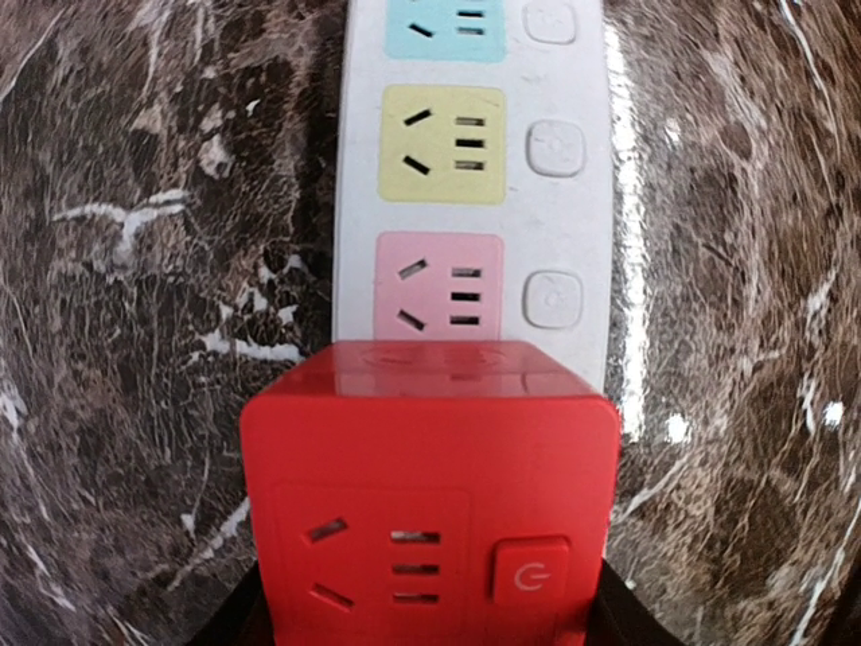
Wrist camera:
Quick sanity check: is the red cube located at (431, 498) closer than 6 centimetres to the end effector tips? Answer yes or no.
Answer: yes
